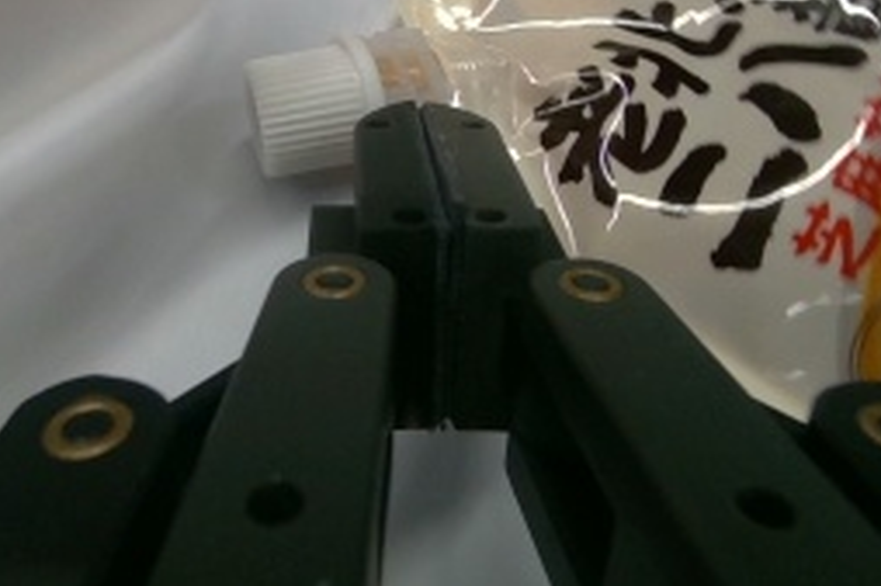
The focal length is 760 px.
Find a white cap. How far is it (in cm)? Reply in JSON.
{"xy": [313, 88], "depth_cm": 9.9}
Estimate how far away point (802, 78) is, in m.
0.106
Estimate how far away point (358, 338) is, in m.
0.065
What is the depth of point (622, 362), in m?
0.063
